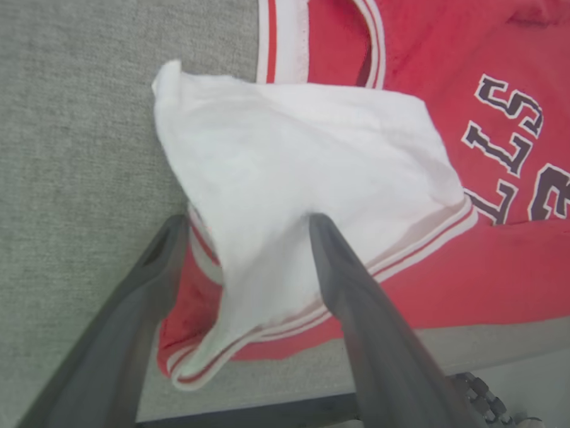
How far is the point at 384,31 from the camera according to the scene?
0.504ft

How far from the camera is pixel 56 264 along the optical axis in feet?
0.347

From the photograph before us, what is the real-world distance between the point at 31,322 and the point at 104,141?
71 millimetres

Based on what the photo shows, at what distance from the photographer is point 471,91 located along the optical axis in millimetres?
190

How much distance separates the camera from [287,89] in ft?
0.429

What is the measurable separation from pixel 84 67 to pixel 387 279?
160mm

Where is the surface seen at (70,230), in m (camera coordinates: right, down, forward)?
(-0.078, 0.006, 0.107)

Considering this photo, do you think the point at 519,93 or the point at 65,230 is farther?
the point at 519,93

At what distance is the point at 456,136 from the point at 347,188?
3.72 inches

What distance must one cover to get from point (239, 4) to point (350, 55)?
57mm

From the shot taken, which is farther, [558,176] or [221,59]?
[558,176]

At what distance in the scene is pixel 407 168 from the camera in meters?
0.151

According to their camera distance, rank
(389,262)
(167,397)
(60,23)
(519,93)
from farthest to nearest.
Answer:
(519,93), (389,262), (167,397), (60,23)

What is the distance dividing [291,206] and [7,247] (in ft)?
0.337

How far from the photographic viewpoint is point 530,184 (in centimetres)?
21.8

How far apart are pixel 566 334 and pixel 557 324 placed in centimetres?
2.6

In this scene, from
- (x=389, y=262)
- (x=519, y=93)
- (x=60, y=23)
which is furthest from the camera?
(x=519, y=93)

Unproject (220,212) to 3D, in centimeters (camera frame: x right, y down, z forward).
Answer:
(-2.4, -0.1, 11.1)

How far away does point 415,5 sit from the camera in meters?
0.163

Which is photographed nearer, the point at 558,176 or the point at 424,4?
the point at 424,4

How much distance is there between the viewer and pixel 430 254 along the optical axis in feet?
0.565

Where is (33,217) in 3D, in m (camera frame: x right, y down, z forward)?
(-0.089, 0.001, 0.102)

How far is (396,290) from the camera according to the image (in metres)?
0.164
